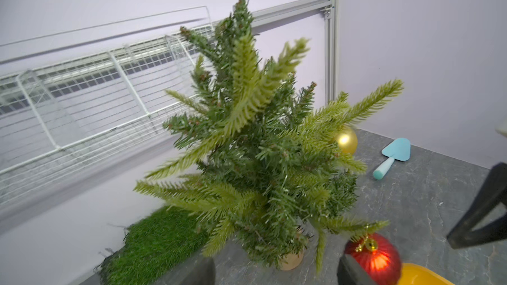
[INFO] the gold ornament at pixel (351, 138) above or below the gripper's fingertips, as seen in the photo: above
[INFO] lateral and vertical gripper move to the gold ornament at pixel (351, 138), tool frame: 13.0 cm to the right, then 2.3 cm down
